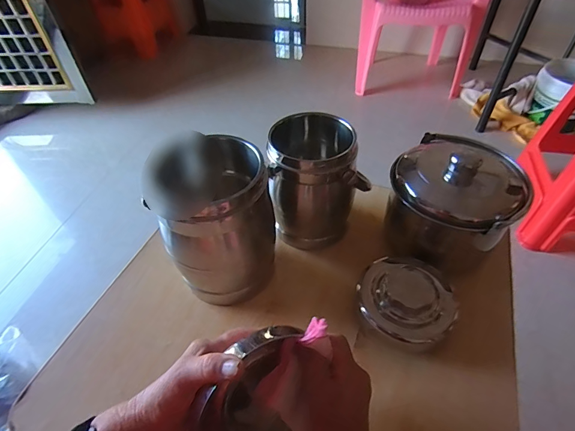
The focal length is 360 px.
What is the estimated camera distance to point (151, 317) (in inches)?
20.99

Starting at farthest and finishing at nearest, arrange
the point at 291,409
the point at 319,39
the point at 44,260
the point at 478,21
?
the point at 319,39 → the point at 478,21 → the point at 44,260 → the point at 291,409

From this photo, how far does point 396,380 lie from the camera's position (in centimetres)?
46.0

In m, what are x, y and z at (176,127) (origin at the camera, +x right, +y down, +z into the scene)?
(-0.599, -0.473, 1.935)

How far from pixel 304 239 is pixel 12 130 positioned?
1.946 metres

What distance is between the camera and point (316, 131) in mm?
548

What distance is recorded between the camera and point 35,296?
1.158 m

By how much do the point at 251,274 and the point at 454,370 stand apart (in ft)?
0.965

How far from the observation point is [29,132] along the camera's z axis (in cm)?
188.0

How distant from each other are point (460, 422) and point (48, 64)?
1.955 metres

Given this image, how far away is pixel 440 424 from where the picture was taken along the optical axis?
0.422 meters

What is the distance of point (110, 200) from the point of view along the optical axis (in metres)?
1.435

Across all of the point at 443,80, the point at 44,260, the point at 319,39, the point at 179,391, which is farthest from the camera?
the point at 319,39

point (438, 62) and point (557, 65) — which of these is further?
point (438, 62)

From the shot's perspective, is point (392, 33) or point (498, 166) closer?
point (498, 166)

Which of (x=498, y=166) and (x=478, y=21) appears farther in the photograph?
(x=478, y=21)

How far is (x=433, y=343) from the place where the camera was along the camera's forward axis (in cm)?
46.8

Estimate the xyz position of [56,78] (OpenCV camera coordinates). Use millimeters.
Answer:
(-1075, -637, 1670)

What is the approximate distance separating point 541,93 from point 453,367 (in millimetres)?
1543

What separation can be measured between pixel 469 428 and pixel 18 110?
7.493 ft

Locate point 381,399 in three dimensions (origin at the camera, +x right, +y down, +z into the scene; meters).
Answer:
(0.118, 0.230, 0.450)

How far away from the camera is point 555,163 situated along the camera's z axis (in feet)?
3.871

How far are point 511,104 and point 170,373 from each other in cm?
181.6
